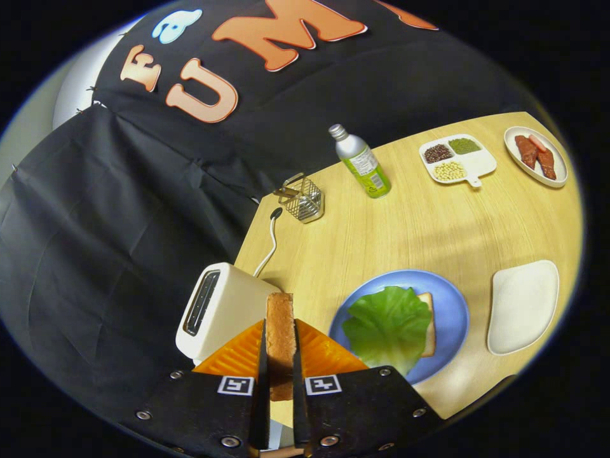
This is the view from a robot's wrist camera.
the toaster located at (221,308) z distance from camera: 29.4cm
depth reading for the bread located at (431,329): 19.9cm
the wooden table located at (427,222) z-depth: 33.0cm
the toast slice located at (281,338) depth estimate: 10.3cm
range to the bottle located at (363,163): 37.2cm
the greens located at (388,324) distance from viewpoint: 23.9cm
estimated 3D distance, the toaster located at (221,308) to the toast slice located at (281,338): 23.9cm
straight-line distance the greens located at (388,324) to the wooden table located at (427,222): 21.1cm
